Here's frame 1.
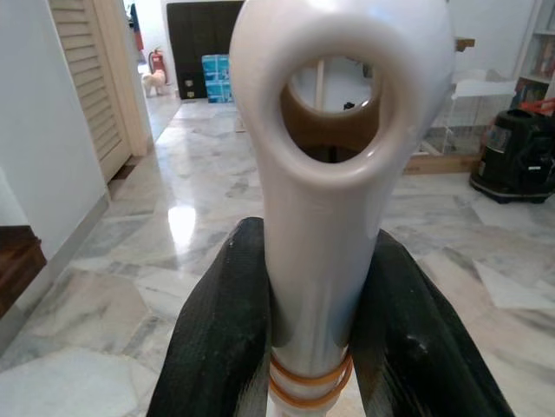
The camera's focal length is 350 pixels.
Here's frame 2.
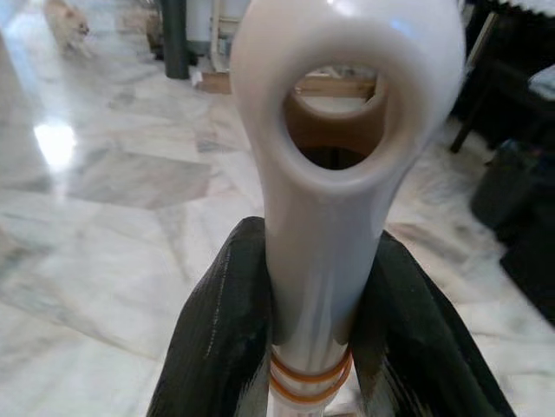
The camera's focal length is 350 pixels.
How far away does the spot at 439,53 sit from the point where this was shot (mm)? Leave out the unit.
61

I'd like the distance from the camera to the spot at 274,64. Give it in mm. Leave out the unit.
63

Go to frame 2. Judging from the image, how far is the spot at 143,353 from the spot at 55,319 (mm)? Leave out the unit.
231

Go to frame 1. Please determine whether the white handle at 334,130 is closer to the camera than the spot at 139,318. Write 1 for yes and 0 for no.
1

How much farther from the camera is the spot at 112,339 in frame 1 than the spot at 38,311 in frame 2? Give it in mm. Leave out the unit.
209

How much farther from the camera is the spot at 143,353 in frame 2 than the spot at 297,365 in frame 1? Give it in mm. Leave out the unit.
714

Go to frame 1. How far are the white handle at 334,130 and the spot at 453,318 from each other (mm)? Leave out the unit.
41

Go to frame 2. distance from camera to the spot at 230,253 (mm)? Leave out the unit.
71

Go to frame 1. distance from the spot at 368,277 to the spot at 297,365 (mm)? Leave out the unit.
27

